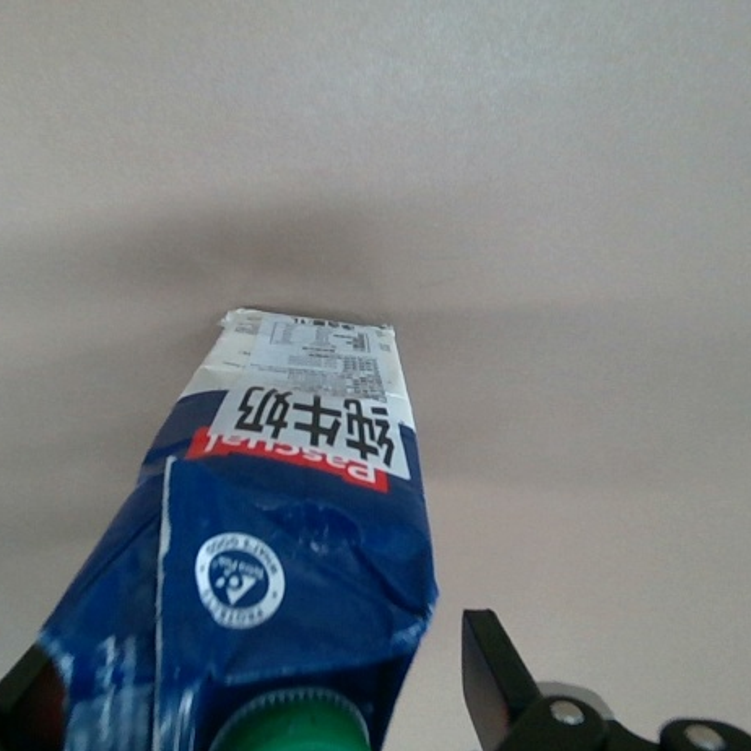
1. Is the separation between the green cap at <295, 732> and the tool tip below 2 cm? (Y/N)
N
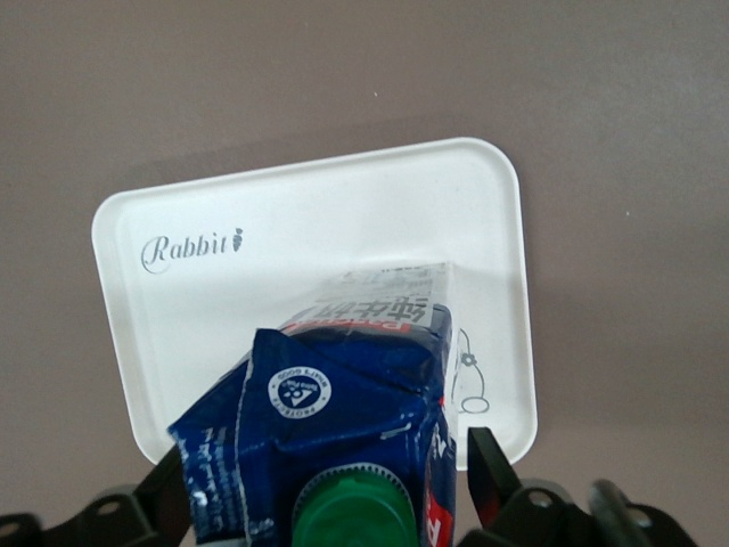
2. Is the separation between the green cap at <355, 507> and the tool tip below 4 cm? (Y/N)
N
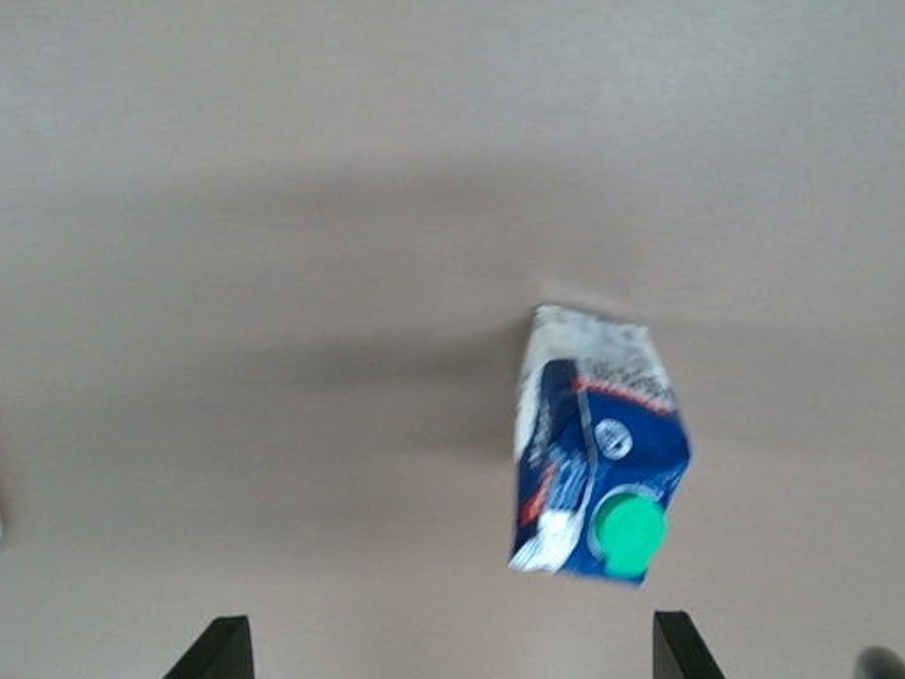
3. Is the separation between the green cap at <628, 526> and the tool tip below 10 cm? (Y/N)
N
